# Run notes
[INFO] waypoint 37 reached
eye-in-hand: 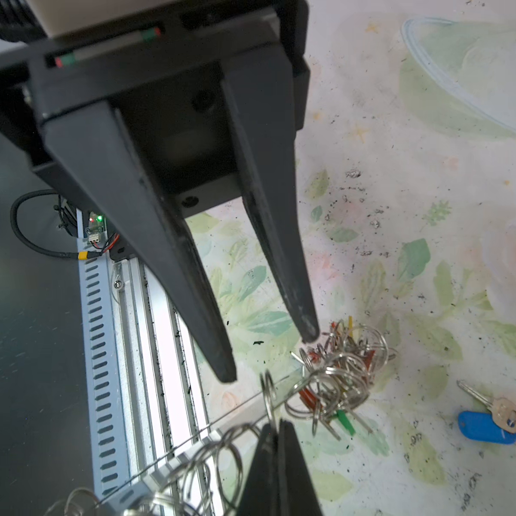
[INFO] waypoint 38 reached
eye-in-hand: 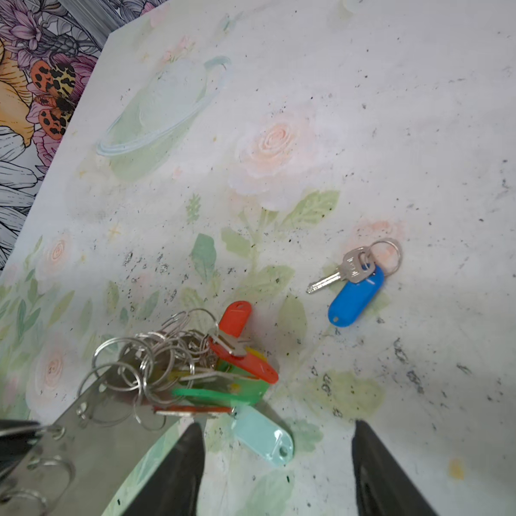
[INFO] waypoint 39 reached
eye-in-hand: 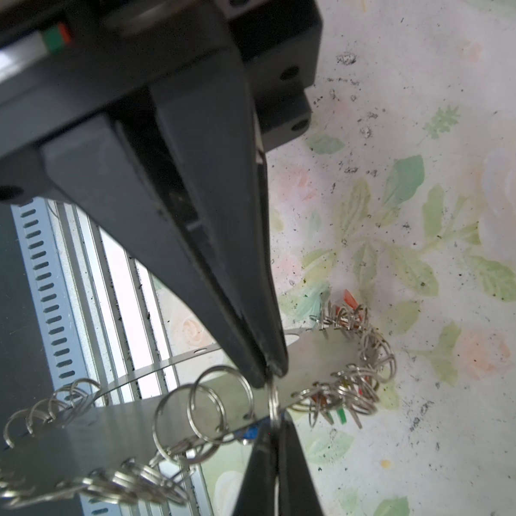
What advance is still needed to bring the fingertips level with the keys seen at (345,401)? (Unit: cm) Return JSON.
{"answer_cm": 2.1}
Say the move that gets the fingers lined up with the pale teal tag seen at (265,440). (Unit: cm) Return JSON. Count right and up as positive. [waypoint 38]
{"right_cm": -0.6, "up_cm": -10.1}
